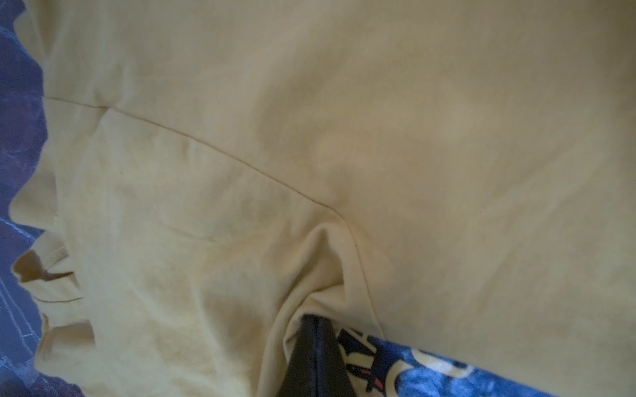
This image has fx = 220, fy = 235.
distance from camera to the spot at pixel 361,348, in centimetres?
9.3 cm.

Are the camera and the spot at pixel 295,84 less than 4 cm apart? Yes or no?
No.

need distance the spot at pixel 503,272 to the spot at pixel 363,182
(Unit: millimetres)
53 mm.

